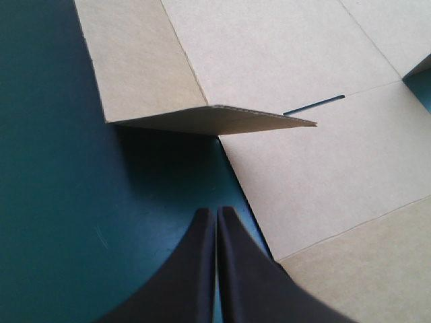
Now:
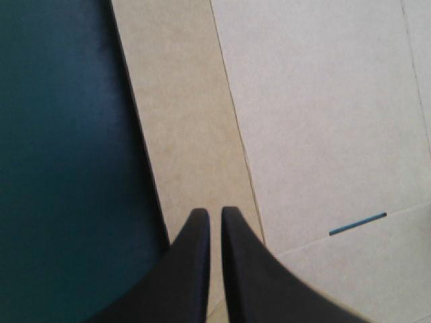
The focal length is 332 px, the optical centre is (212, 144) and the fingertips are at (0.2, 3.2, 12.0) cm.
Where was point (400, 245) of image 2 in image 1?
[371, 121]
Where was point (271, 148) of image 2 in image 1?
[212, 54]
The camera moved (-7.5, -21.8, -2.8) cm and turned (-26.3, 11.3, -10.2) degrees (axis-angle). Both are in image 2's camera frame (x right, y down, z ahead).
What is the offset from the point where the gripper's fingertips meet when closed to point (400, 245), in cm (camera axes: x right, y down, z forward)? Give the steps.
Match in image 1: (371, 121)
Lens distortion: small
Without the rotation = (371, 121) rotated by (26.3, -11.3, 10.2) degrees = (326, -14)
Parallax in y = -14 - 245 = -259 px
Pixels from centre = -14 - 144 = -158 px
Depth = (focal length · move down - pixels from centre · move ahead) / parallax = (332 · (-21.8) - (-158) · (-2.8)) / (-259) = (-7237.6 - 442.4) / (-259) = -7680 / (-259) = 29.7 cm
Right of the camera ≈ 16.5 cm
Down from the camera ≈ 8.9 cm
From the fingertips = (right, down, depth) - fingertips = (16.5, 8.9, 29.7) - (0.2, 3.2, 12.0) = (16.3, 5.7, 17.7) cm
Is that point where the fingertips would close? no
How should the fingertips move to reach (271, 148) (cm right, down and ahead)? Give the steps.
Match in image 1: (212, 54)
Lens distortion: small
Without the rotation = (212, 54) rotated by (26.3, -11.3, 10.2) degrees = (173, -158)
Parallax in y = -158 - 148 = -306 px
Pixels from centre = -158 - 144 = -302 px
Depth = (focal length · move down - pixels from centre · move ahead) / parallax = (332 · (-21.8) - (-302) · (-2.8)) / (-306) = (-7237.6 - 845.6) / (-306) = -8083.2 / (-306) = 26.4 cm
Right of the camera = (x - centre x) · depth / focal length = (271 - 212) · 26.4 / 332 = 4.7 cm
Down from the camera = (y - centre y) · depth / focal length = (148 - 144) · 26.4 / 332 = 0.3 cm
From the fingertips = (right, down, depth) - fingertips = (4.7, 0.3, 26.4) - (0.2, 3.2, 12.0) = (4.5, -2.9, 14.4) cm
Is that point where the fingertips would close? no
